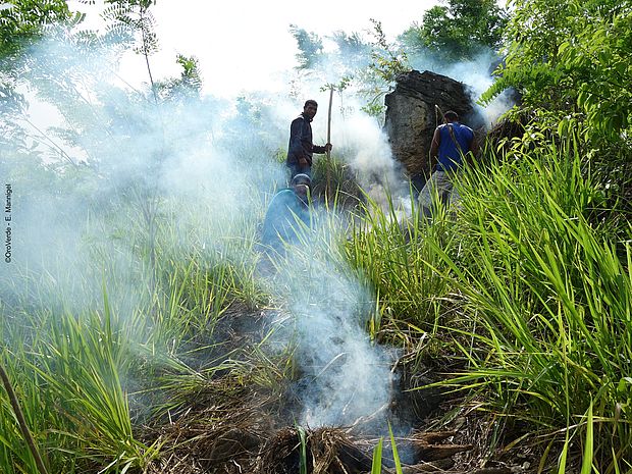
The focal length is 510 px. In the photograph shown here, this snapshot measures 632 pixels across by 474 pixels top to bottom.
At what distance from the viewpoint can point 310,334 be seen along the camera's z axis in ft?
7.72

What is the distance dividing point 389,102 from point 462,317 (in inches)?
253

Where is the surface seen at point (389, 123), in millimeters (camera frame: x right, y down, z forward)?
(1188, -1819, 8203)

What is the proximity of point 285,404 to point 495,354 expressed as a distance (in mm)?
873

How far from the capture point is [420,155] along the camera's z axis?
782 cm

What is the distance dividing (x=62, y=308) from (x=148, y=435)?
2.34 ft

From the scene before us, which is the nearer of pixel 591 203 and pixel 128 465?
pixel 128 465

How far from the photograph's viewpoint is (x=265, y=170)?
7.42 meters

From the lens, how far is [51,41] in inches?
126

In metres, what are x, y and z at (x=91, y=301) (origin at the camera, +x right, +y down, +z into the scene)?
(-1.08, 0.31, 2.46)

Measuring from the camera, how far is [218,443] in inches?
78.6

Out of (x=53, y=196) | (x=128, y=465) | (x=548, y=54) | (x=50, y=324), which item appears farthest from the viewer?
(x=53, y=196)

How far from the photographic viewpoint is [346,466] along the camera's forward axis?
175cm

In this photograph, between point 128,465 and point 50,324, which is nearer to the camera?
point 128,465

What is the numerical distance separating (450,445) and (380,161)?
6.70m

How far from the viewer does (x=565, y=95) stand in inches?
87.0

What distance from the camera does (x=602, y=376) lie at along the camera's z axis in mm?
1512

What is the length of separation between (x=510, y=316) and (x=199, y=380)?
1.43 m

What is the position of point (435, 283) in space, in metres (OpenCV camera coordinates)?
(0.56, 0.22, 2.40)

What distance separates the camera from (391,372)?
2.10 metres

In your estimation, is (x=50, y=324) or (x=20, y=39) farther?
(x=20, y=39)

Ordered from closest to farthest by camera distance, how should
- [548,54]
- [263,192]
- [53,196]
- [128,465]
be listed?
[128,465]
[548,54]
[53,196]
[263,192]

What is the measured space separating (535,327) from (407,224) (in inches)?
42.7
